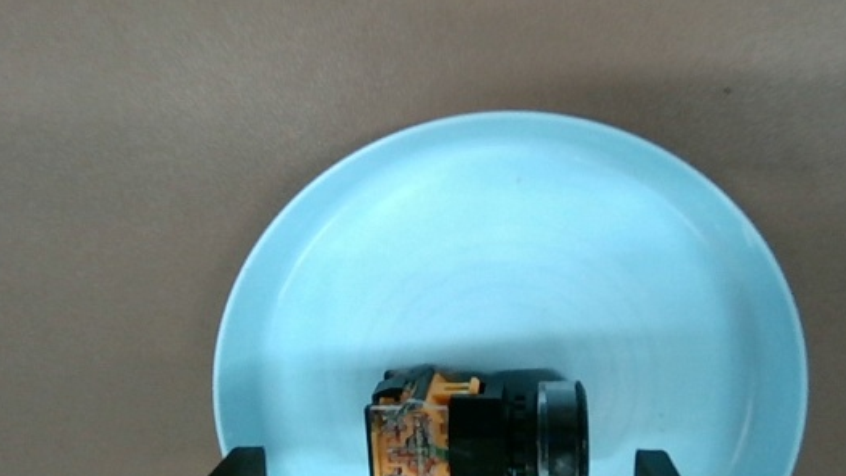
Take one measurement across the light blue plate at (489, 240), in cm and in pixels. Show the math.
Real size: about 18.2 cm
Opposite edges: (216, 369), (804, 369)
Size in pixels = 804 - 216 = 588 px
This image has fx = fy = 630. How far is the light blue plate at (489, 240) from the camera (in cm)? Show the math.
Distance from the camera = focal length * real size / size in pixels = 630 * 18.2 / 588 = 19.5 cm
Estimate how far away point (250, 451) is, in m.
0.14
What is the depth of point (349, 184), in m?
0.19
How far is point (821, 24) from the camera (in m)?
0.19
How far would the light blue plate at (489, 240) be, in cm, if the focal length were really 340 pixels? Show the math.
Distance from the camera = focal length * real size / size in pixels = 340 * 18.2 / 588 = 10.5 cm
